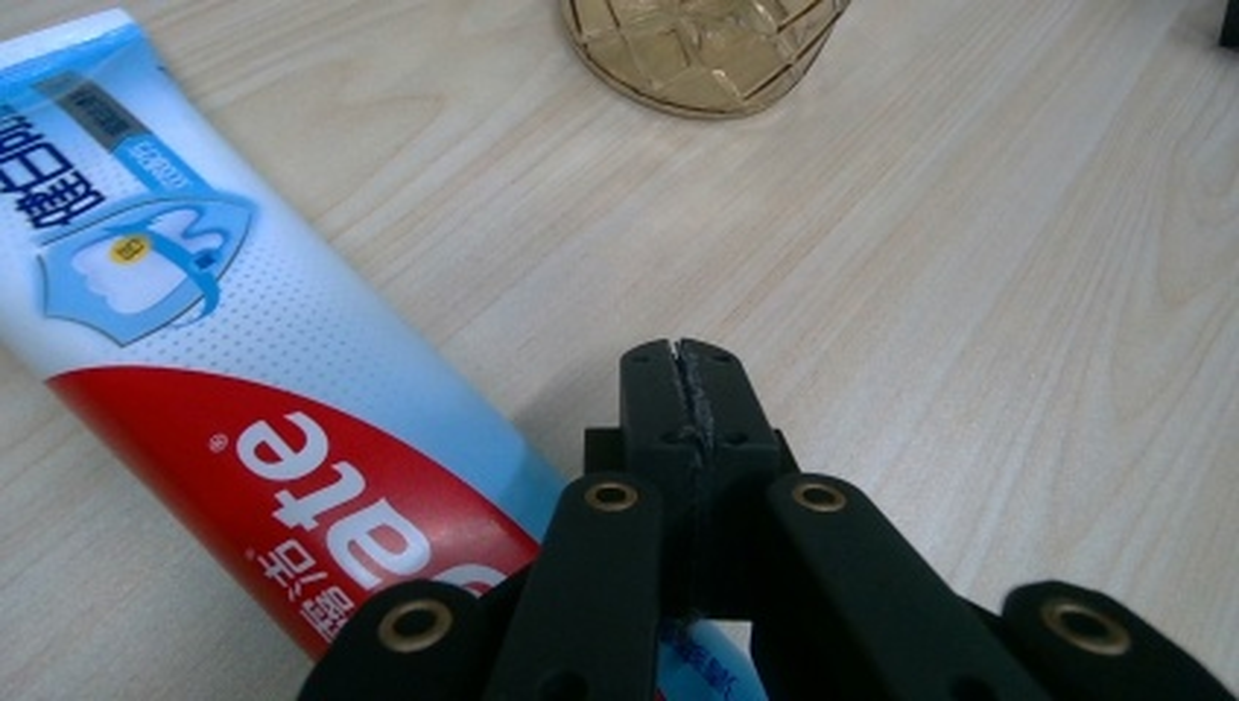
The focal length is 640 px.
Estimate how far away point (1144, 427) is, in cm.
14.9
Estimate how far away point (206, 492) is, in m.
0.085
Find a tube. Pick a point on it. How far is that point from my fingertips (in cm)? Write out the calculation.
Where the fingertips would meet: at (673, 393), depth ≈ 11.4 cm
Tube: at (220, 381), depth ≈ 8.8 cm
Forward = object depth - fingertip depth = 8.8 - 11.4 = -2.6 cm
Right of the fingertips ≈ -6.5 cm
Down from the fingertips ≈ -0.3 cm
Distance = √(forward² + right² + down²) = √((-2.6)² + (-6.5)² + (-0.3)²) = 7.0 cm
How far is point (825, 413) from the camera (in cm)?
13.4
